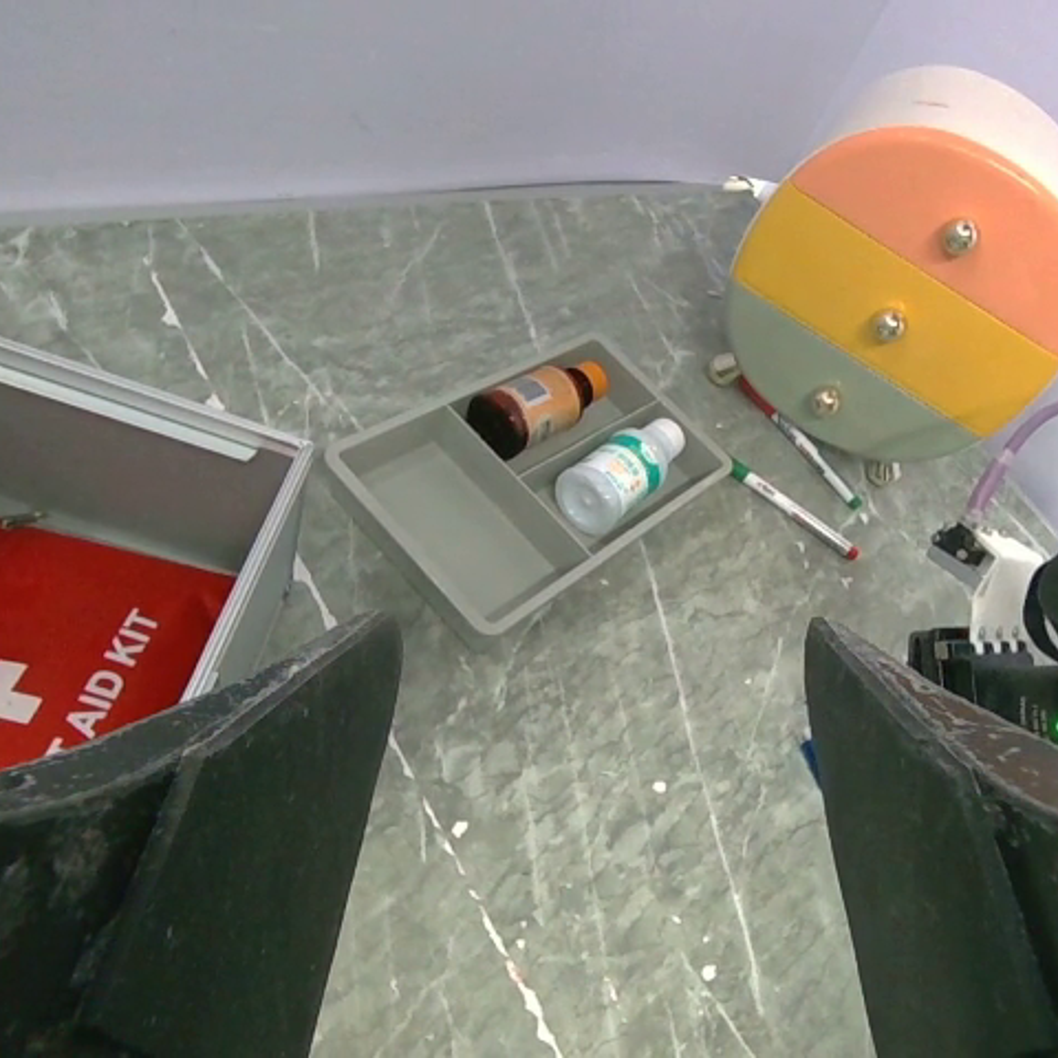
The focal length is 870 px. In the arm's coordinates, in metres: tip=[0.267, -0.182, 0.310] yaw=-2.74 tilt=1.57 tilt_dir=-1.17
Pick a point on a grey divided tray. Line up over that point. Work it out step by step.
Grey divided tray: at (472, 527)
Going straight down, the gripper lands at: (377, 996)
Gap right in the image ~ 0.005 m
Gap up in the image ~ 0.255 m
Image right, in the arm's axes = (cos(yaw), sin(yaw)) = (cos(-2.74), sin(-2.74)) = (-0.920, -0.391)
Image up, in the arm's axes = (-sin(yaw), cos(yaw)) = (0.391, -0.920)
Move = gap right * image right + gap up * image up = 0.005 * (-0.920, -0.391) + 0.255 * (0.391, -0.920) = (0.095, -0.237) m
Target = tip + move = (0.267, -0.182) + (0.095, -0.237) = (0.362, -0.419) m
Length of the move = sqrt(0.095**2 + (-0.237)**2) = 0.255 m
Already lined up (within 0.02 m)? 0.255 >= 0.02, so no
